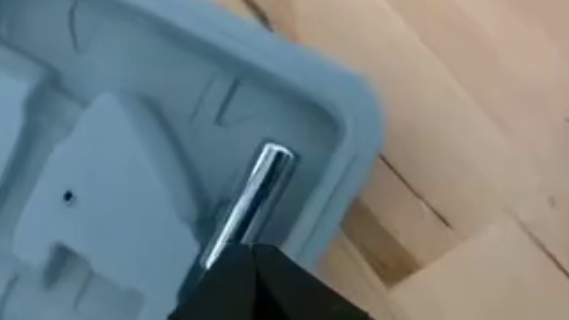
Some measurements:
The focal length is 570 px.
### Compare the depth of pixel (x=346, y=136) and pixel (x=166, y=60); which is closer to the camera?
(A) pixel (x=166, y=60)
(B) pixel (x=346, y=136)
(B)

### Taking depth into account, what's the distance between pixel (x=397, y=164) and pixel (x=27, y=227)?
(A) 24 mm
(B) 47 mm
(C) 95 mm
(C)

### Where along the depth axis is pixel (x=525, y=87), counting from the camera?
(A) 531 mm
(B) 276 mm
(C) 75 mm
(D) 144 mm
(D)

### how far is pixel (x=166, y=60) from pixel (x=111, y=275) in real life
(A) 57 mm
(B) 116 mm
(A)

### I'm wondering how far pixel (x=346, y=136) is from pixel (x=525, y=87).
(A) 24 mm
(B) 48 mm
(B)

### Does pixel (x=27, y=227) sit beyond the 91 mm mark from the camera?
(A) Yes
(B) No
(A)

